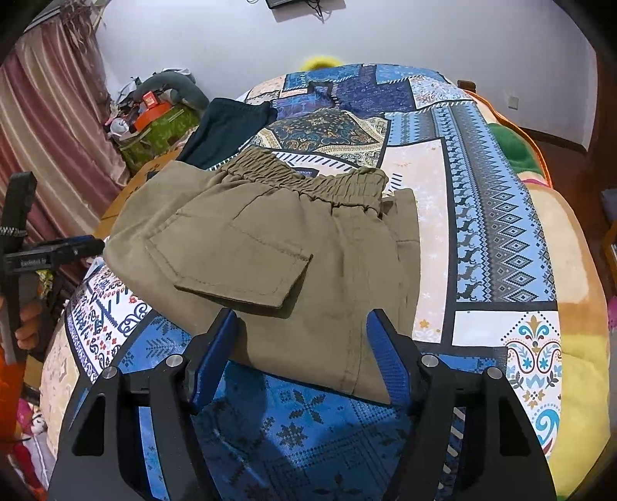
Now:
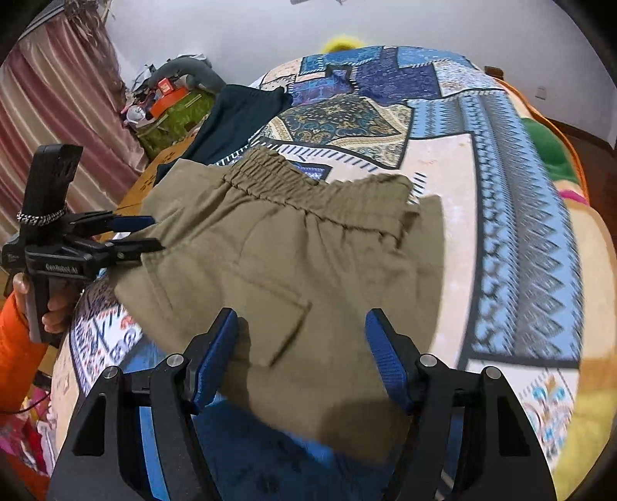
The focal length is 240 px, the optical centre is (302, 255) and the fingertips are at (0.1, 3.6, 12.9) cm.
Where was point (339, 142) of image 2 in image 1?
[324, 149]
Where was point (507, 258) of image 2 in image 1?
[476, 231]
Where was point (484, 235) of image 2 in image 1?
[455, 216]
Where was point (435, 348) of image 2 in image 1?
[422, 303]
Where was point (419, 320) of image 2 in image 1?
[406, 281]
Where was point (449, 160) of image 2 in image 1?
[422, 161]
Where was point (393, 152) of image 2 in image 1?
[372, 157]
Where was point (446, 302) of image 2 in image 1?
[427, 268]
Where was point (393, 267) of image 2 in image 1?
[377, 230]
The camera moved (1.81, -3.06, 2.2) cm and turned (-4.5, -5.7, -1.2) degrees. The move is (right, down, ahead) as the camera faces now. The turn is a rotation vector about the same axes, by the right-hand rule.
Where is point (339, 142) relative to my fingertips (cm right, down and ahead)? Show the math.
Same point in image 1: (324, 149)
Lens distortion: small
With the camera's turn undone = (324, 149) rotated by (4.5, 5.7, 1.2) degrees = (352, 125)
Parallax in y = 125 − 142 = -17 px
Pixels from centre = 125 − 255 = -130 px
Depth = (focal length × move down − pixels from centre × move ahead) ÷ parallax = (240 × (-3.06) − (-130) × 2.2) ÷ (-17) = (-734.4 − (-286)) ÷ (-17) = -448.4 ÷ (-17) = 26.4 cm
Right of the camera ≈ 4.4 cm
Down from the camera ≈ -13.8 cm
From the fingertips = (right, down, depth) − fingertips = (4.4, -13.8, 26.4) − (0.1, 3.6, 12.9) = (4.3, -17.4, 13.5) cm
Between the fingers? no
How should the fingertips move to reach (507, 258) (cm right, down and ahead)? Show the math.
Same point in image 1: (476, 231)
Lens distortion: too large to triangulate
Depth ≈ 11.9 cm
Right of the camera ≈ 14.1 cm
Down from the camera ≈ 0.2 cm
From the fingertips = (right, down, depth) − fingertips = (14.1, 0.2, 11.9) − (0.1, 3.6, 12.9) = (14.0, -3.4, -1.0) cm
Between the fingers? no
